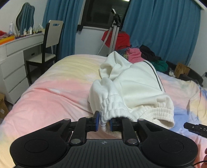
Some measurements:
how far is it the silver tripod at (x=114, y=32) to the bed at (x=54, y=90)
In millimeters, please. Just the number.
1020

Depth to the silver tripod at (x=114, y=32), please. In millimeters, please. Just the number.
999

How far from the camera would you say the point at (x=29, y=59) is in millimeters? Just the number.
1066

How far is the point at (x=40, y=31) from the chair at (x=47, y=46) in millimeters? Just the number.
500

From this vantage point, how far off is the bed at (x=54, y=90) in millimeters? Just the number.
300

